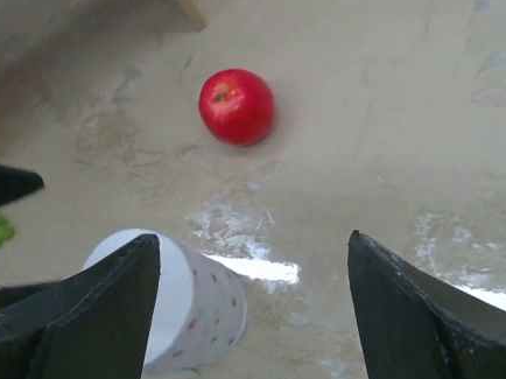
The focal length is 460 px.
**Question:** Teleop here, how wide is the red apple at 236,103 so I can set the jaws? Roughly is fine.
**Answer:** Close to 0.07 m.

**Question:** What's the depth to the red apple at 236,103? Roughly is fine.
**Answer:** The depth is 0.44 m.

